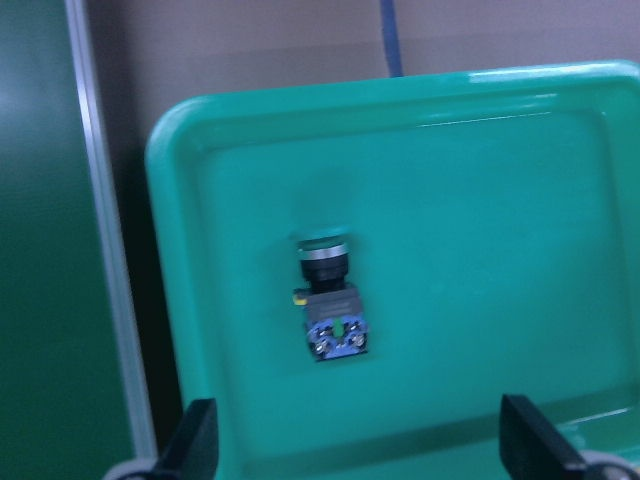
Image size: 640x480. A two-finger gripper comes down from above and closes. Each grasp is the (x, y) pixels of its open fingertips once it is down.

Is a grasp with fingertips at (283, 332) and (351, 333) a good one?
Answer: No

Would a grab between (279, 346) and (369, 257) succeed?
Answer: Yes

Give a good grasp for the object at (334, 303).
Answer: [[277, 308], [368, 284]]

